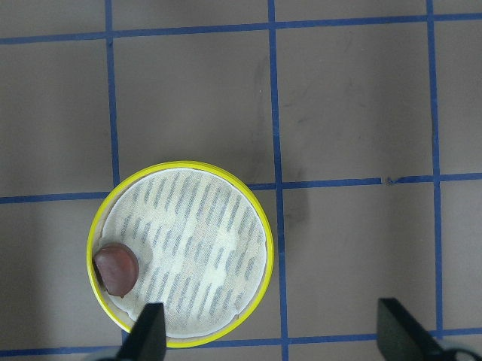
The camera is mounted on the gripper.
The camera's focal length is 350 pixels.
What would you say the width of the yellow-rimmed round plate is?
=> 220 mm wide.
